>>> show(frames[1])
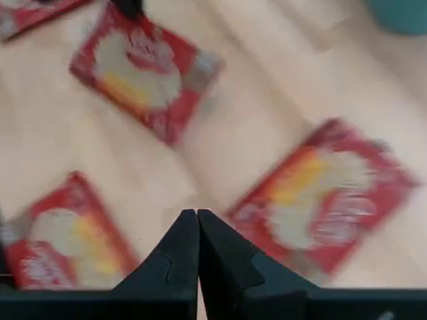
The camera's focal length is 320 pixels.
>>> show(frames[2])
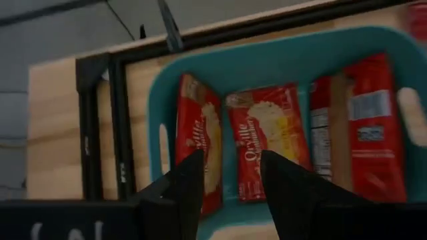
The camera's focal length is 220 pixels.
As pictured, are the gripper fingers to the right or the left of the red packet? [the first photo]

Right

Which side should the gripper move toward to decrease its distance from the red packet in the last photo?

Right

